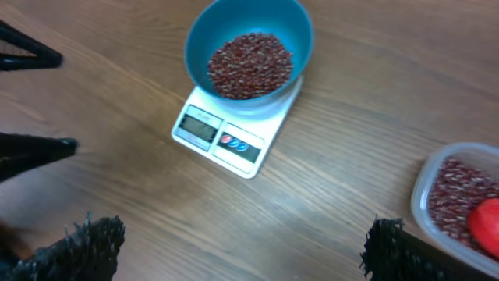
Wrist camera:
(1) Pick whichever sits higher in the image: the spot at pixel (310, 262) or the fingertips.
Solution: The fingertips.
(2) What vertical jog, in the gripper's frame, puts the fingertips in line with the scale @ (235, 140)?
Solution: 3.5 in down.
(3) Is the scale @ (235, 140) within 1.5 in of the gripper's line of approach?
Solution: No.
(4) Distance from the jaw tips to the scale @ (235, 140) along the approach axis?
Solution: 10.8 in.
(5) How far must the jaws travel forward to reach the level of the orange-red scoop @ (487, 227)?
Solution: 5.4 in.
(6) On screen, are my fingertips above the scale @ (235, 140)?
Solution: No.
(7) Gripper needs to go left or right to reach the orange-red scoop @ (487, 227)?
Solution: Right.
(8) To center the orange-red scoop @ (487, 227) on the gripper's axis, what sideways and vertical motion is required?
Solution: 10.2 in to the right and 5.0 in down.
